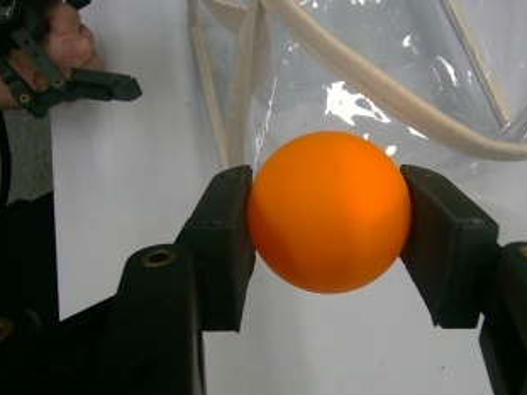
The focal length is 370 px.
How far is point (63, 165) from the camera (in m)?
0.332
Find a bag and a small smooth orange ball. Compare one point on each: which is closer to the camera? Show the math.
Bag: at (468, 82), depth ≈ 32.8 cm
Small smooth orange ball: at (327, 204), depth ≈ 8.7 cm
Compare the depths: 8.7 < 32.8
Closer: small smooth orange ball
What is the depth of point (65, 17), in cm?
26.9
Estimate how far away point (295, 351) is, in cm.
28.5
